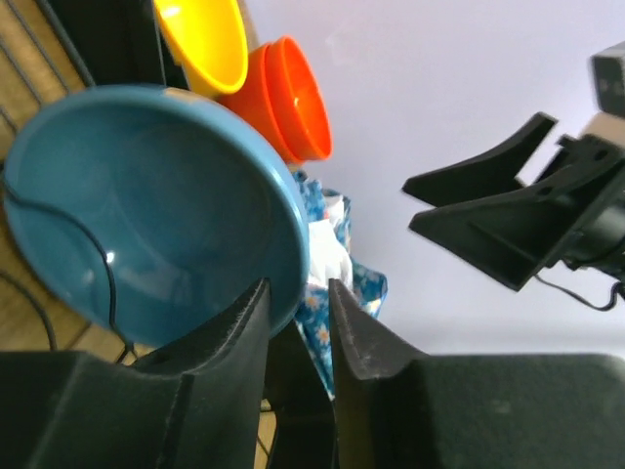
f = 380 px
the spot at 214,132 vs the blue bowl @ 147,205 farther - The blue bowl @ 147,205.
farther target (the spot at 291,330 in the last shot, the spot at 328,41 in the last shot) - The spot at 328,41 in the last shot.
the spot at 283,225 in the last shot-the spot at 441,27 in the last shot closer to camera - The spot at 283,225 in the last shot.
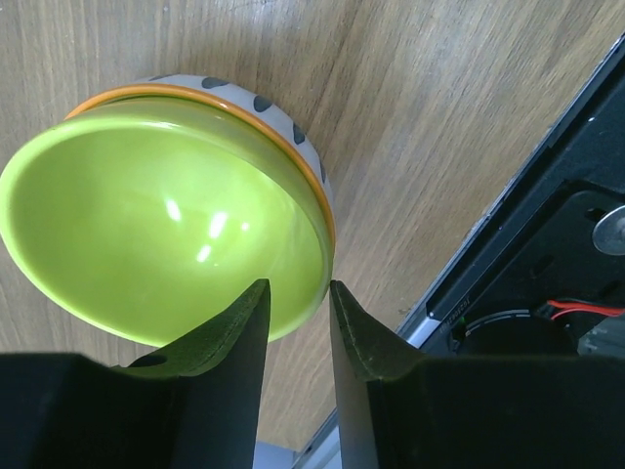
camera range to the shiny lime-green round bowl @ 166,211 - 18.2 cm.
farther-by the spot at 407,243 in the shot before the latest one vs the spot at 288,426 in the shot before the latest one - 36.1 cm.
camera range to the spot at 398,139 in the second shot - 16.9 cm.
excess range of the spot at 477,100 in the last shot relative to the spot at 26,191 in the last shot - 3.1 cm.
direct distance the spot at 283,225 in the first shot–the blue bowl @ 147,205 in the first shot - 6.6 cm.
